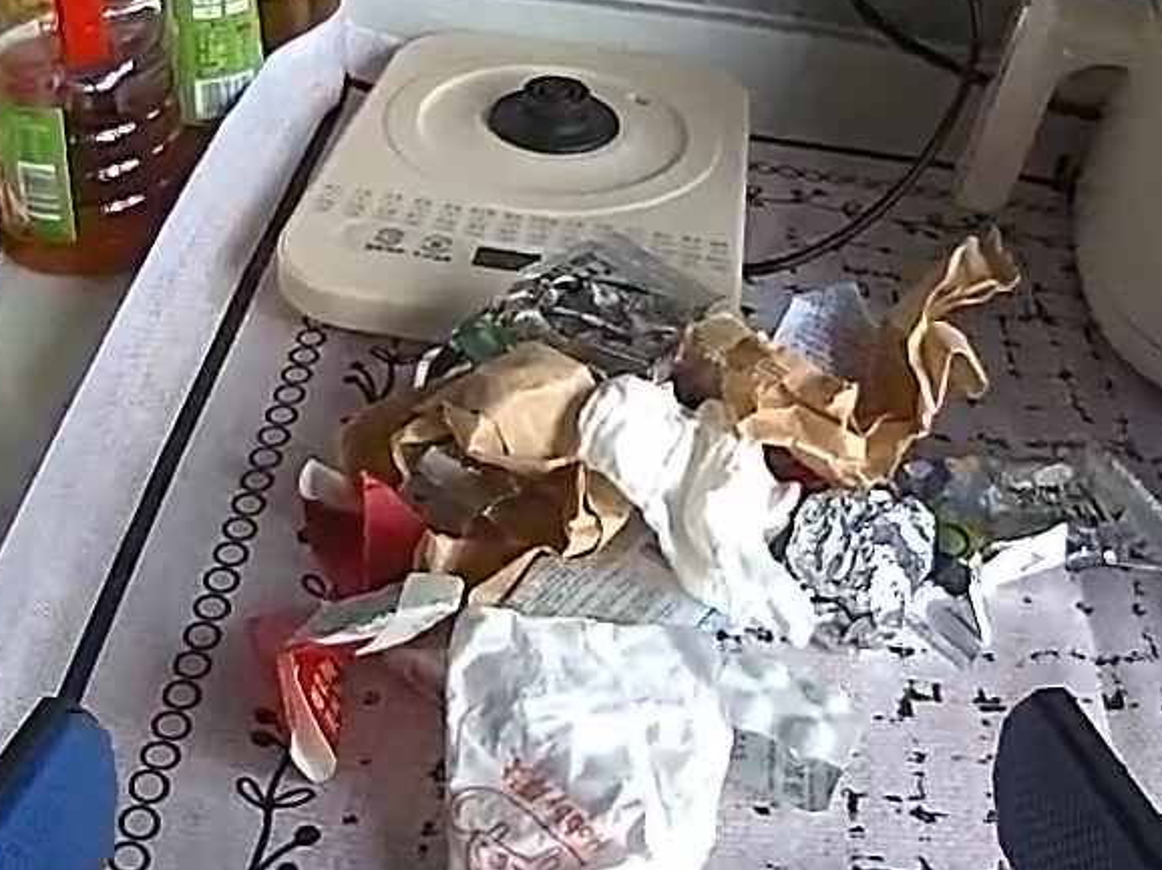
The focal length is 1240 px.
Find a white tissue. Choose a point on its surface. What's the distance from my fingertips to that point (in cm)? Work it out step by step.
Where the fingertips would meet: at (543, 699), depth ≈ 13.1 cm
White tissue: at (700, 481), depth ≈ 34.3 cm
Ahead = object depth - fingertip depth = 34.3 - 13.1 = 21.2 cm
Right of the fingertips ≈ 4.4 cm
Down from the fingertips ≈ -0.6 cm
Straight-line distance = sqrt(ahead^2 + right^2 + down^2) = sqrt(21.2^2 + 4.4^2 + (-0.6)^2) = 21.7 cm
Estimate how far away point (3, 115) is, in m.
0.426
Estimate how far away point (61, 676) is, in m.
0.324
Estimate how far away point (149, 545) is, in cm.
36.7
